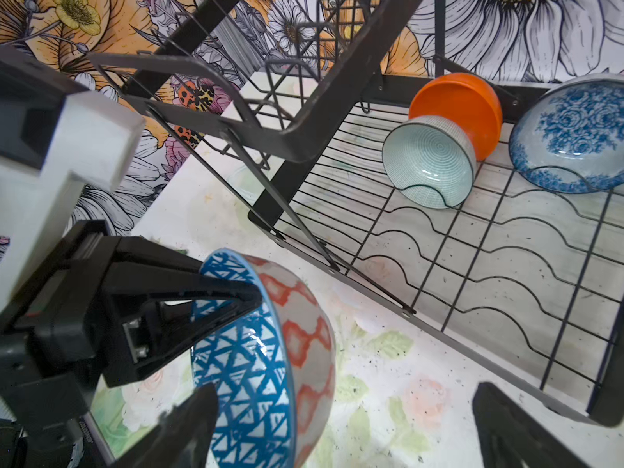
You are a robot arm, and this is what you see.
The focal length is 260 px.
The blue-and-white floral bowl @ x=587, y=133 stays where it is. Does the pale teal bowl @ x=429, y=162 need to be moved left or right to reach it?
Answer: right
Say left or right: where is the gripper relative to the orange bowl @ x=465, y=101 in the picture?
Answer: left
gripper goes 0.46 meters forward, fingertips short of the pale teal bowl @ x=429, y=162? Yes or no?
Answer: no
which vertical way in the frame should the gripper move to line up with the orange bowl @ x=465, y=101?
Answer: up
